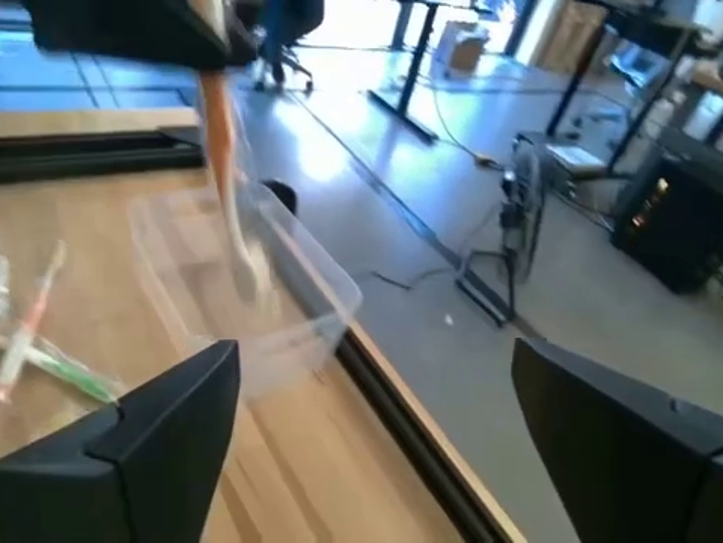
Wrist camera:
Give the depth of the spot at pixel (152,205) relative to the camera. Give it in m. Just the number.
0.55
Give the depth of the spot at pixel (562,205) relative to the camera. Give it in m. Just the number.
2.94
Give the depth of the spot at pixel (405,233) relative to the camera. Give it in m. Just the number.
2.28
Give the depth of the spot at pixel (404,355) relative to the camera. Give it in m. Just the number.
1.68
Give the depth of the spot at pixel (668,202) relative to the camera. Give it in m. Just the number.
2.46
